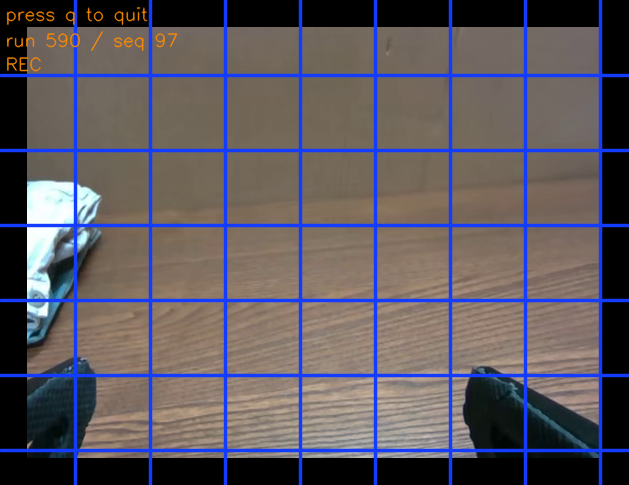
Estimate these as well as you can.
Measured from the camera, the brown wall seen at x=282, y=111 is 55.1 cm away.
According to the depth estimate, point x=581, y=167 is 74.2 cm from the camera.
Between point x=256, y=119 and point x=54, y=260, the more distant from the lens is point x=256, y=119.
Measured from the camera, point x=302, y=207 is 61.3 cm away.
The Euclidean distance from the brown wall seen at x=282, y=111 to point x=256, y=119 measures 3.9 cm.
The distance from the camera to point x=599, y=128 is 70.4 cm.
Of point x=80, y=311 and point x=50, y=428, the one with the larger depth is point x=80, y=311.
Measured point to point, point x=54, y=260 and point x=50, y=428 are 35.7 cm apart.
